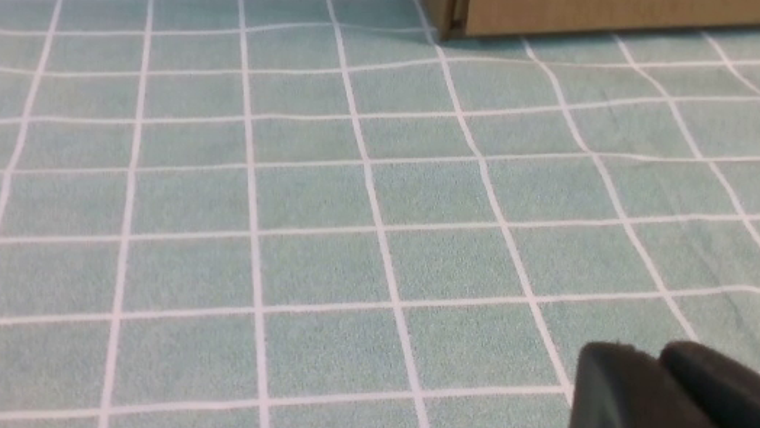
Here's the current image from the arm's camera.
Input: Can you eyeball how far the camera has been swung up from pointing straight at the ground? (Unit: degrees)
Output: 51°.
